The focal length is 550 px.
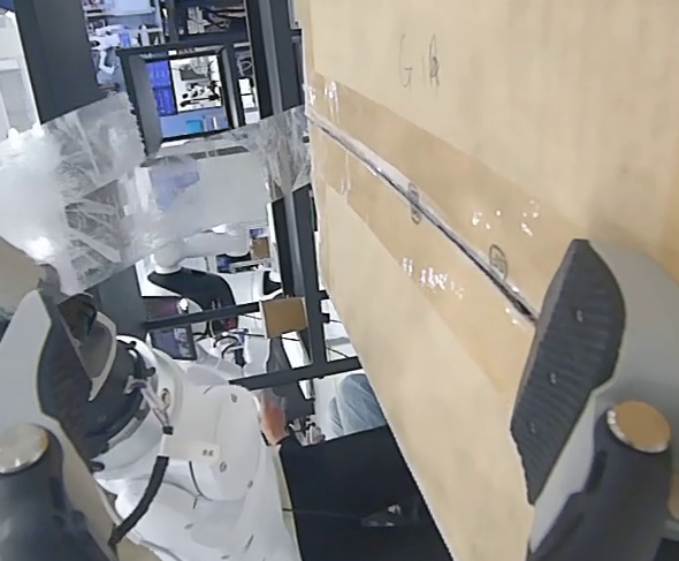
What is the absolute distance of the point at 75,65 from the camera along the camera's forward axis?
898 mm

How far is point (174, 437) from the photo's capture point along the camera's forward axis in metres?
0.36

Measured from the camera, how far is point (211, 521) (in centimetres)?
41.0

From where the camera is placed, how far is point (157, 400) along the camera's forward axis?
1.107 ft

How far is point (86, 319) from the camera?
0.28 meters

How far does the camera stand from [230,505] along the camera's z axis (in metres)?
0.42

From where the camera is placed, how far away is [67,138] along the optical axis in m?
0.28
